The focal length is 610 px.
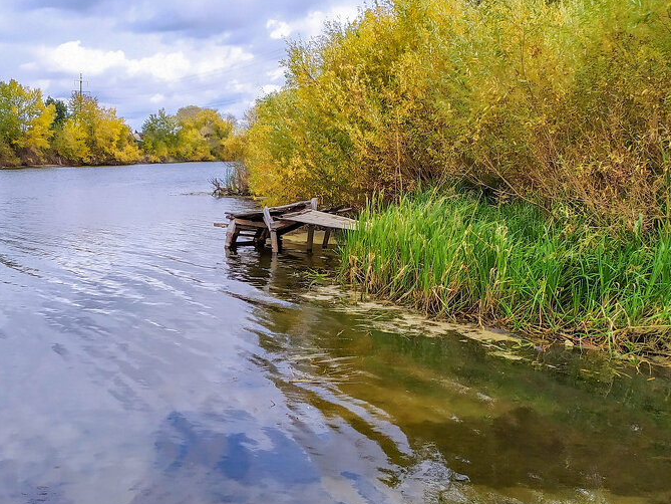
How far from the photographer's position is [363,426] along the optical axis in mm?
6202

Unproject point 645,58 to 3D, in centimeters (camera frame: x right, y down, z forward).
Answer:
(419, -268, 933)

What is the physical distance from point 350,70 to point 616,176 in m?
7.55

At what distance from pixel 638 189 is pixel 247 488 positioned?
24.2 feet

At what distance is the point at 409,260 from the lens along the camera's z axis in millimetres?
11018

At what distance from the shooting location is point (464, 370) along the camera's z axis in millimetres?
7862

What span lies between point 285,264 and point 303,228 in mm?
5164

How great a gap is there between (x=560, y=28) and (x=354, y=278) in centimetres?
554

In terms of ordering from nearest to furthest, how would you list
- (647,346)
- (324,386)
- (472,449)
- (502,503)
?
(502,503), (472,449), (324,386), (647,346)

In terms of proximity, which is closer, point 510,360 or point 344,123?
point 510,360

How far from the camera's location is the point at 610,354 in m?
8.56

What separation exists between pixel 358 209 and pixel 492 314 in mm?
7796

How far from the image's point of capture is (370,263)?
11.7 m

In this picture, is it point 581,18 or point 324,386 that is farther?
point 581,18

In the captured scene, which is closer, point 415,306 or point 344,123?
point 415,306

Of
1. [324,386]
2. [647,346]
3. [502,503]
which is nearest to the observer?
[502,503]

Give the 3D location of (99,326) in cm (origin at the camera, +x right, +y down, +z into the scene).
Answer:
(-371, 118, 913)

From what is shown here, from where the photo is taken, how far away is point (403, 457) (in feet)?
18.3

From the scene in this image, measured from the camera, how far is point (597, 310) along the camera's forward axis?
29.9ft

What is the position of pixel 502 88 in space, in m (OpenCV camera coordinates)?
(2.72, -2.74, 10.88)

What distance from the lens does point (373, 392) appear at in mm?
7113

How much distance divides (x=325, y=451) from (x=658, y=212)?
652 cm

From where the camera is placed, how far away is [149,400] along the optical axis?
655 cm
